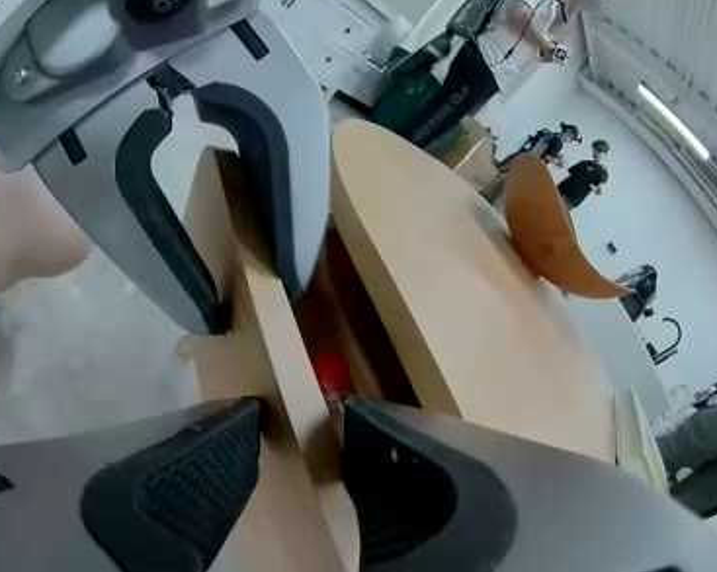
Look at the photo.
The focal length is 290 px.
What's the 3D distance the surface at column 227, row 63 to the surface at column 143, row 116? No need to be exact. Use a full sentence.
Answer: The estimated distance from the surface at column 143, row 116 to the surface at column 227, row 63 is 4cm.
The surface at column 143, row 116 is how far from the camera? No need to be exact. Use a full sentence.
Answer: Looking through the camera, the surface at column 143, row 116 is about 8cm away.
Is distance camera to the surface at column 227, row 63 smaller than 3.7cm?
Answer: no
